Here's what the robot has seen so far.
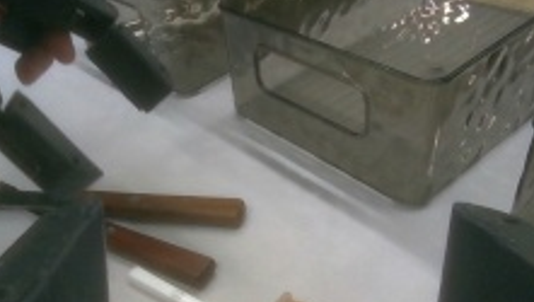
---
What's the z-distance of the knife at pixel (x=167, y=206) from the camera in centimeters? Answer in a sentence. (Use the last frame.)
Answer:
The picture puts the knife at pixel (x=167, y=206) at a depth of 28.0 centimeters.
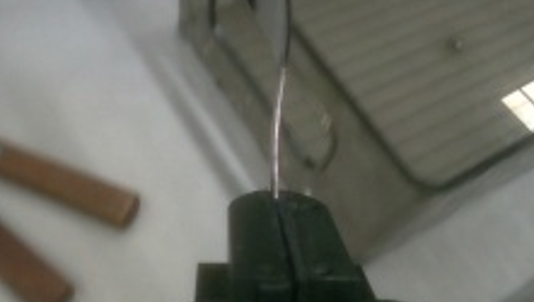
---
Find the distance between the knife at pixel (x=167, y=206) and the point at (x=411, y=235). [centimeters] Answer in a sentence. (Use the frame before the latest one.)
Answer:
The distance of the knife at pixel (x=167, y=206) from the point at (x=411, y=235) is about 12.7 centimeters.
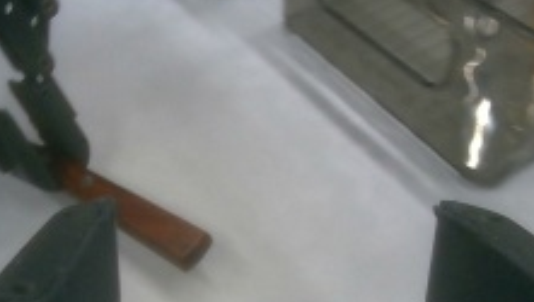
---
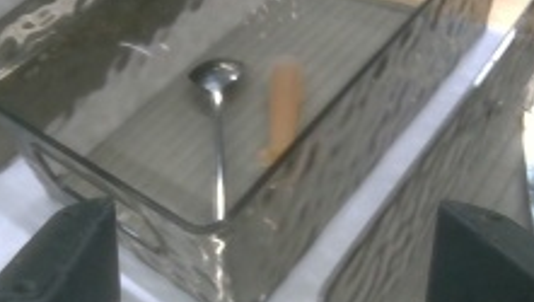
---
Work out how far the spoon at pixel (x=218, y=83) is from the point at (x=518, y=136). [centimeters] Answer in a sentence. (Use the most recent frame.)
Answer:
Measured point to point, the spoon at pixel (x=218, y=83) and the point at (x=518, y=136) are 16.9 centimeters apart.
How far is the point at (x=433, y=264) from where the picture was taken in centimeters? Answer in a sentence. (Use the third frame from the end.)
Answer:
The camera is separated from the point at (x=433, y=264) by 22.8 centimeters.
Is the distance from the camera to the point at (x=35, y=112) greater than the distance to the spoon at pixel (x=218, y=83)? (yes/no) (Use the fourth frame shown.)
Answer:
no
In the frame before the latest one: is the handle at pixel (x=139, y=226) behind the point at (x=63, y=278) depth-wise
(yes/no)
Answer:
yes
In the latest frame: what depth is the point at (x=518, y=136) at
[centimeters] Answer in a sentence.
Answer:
The point at (x=518, y=136) has a depth from the camera of 28.8 centimeters.
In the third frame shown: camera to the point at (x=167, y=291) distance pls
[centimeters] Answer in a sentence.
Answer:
The point at (x=167, y=291) sits 19.8 centimeters from the camera.
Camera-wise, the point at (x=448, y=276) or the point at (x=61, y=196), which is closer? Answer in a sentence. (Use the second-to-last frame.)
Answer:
Of the point at (x=61, y=196) and the point at (x=448, y=276), the one nearer the lens is the point at (x=448, y=276).
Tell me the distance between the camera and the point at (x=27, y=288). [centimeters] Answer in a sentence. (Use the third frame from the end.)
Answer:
The camera's distance to the point at (x=27, y=288) comes out to 18.0 centimeters.
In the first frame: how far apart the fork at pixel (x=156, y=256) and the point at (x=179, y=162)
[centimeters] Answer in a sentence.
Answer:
The segment joining the fork at pixel (x=156, y=256) and the point at (x=179, y=162) has a length of 8.8 centimeters.
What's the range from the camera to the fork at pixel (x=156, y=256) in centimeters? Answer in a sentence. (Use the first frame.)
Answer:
The fork at pixel (x=156, y=256) appears at a camera distance of 25.2 centimeters.
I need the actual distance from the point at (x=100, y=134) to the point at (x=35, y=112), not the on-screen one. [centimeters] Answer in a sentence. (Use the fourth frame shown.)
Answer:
Measured in 3D, the distance from the point at (x=100, y=134) to the point at (x=35, y=112) is 5.0 centimeters.
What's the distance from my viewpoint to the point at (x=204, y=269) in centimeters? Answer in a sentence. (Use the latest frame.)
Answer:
The camera sees the point at (x=204, y=269) at a depth of 20.0 centimeters.
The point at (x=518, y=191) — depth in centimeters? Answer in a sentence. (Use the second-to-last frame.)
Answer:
Seen from the camera, the point at (x=518, y=191) lies at a depth of 22.9 centimeters.
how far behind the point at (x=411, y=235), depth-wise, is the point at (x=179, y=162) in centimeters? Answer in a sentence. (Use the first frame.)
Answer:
Behind the point at (x=411, y=235), at a greater camera distance, sits the point at (x=179, y=162), by 6.2 centimeters.
